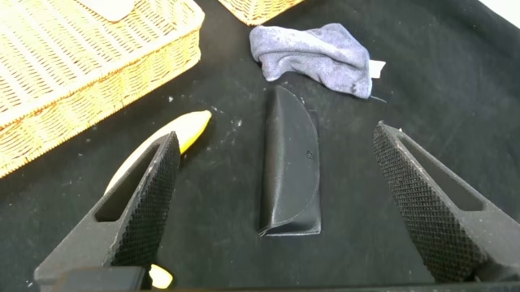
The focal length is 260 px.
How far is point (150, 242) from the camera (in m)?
0.088
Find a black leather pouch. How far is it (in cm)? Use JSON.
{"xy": [291, 213], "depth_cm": 26.2}
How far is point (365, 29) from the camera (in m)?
0.469
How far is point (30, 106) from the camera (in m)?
0.221
